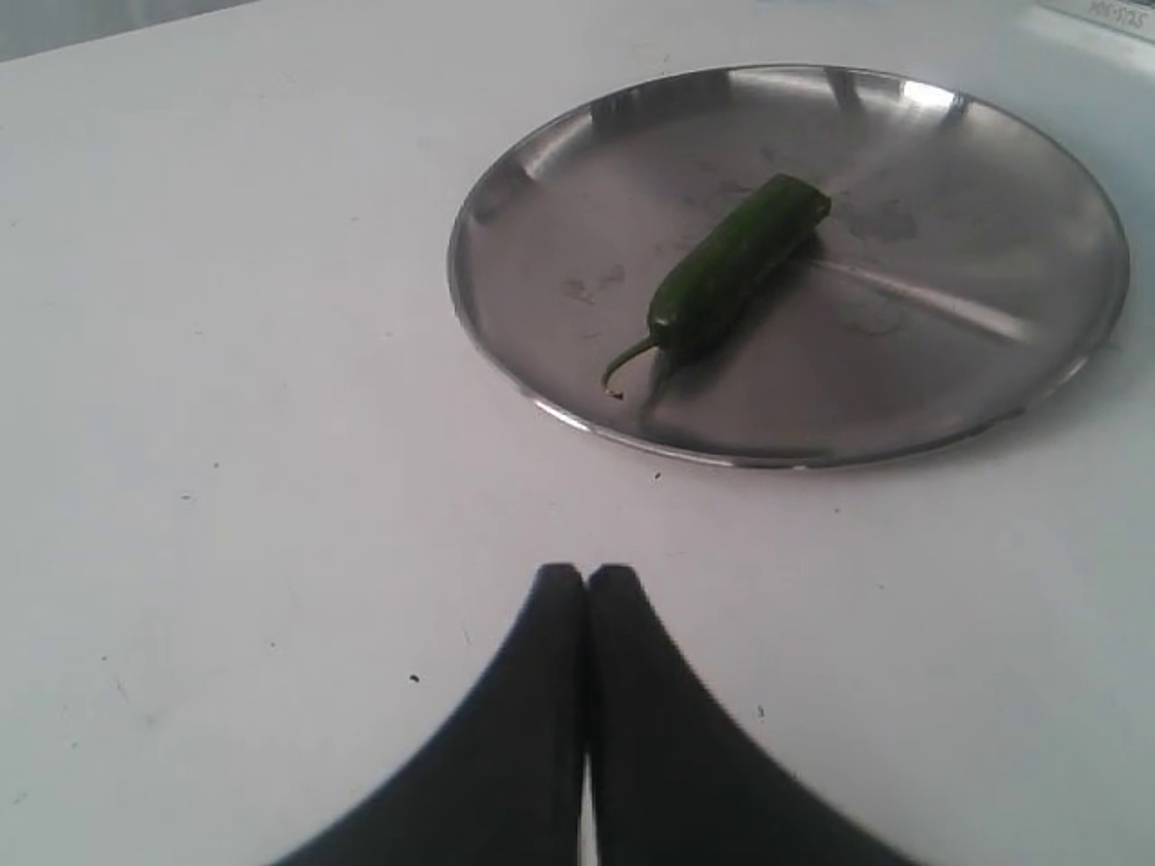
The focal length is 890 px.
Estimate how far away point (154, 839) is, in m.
0.226
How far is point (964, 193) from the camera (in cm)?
38.3
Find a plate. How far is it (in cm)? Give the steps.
Location: (1020, 217)
Edges: (448, 267), (1128, 267)
Size in the image = 1128 - 448 = 680 px
True size ≈ 26.2 cm
Distance from the camera = focal length × true size / size in the image = 890 × 26.2 / 680 = 34.3 cm
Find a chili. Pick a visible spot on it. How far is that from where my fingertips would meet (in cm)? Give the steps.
Where the fingertips would meet: at (587, 629), depth ≈ 12.0 cm
Chili: at (726, 275), depth ≈ 33.5 cm
Ahead = object depth - fingertip depth = 33.5 - 12.0 = 21.5 cm
Right of the fingertips ≈ 5.5 cm
Down from the fingertips ≈ -7.6 cm
Total distance = √(ahead² + right² + down²) = √(21.5² + 5.5² + (-7.6)²) = 23.5 cm
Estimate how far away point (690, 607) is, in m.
0.260
